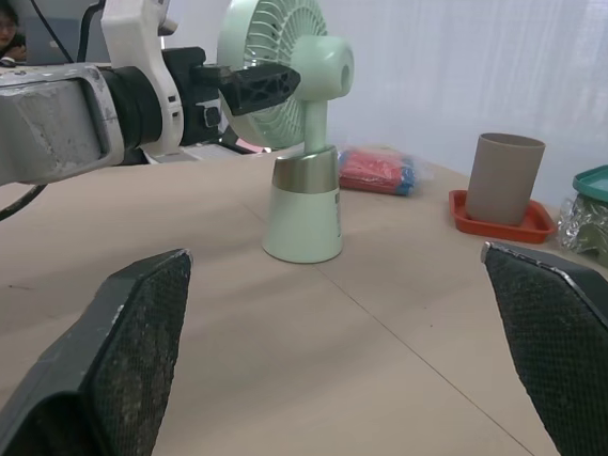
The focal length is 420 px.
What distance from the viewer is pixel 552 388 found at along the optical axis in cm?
7.5

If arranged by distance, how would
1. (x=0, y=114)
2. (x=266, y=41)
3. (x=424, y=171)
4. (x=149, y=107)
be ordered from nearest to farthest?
1. (x=0, y=114)
2. (x=149, y=107)
3. (x=266, y=41)
4. (x=424, y=171)

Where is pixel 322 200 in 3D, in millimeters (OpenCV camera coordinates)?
(16, -25, 388)

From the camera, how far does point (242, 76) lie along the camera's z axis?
0.27 metres

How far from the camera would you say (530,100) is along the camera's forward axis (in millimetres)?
719

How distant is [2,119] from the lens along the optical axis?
7.97 inches

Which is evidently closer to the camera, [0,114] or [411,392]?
[0,114]

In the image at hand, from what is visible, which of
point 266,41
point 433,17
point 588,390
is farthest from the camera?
point 433,17

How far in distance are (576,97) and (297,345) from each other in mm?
637

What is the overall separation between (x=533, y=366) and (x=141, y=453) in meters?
0.07

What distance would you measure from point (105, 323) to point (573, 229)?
1.569 feet

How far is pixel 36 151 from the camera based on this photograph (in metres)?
0.21

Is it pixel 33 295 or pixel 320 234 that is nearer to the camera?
pixel 33 295

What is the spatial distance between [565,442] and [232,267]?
32.9cm

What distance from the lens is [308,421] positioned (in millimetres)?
232

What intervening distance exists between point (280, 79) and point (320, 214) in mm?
137

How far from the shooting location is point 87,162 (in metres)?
0.23

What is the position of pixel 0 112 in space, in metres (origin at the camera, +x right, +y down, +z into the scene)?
(-0.147, -0.056, 0.201)

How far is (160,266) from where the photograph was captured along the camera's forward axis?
83 mm

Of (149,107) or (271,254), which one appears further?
(271,254)

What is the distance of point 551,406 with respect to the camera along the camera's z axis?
7.5 centimetres

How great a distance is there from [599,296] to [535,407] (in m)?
0.03

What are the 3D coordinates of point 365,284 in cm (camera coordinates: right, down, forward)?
(5.4, 5.0, 37.1)
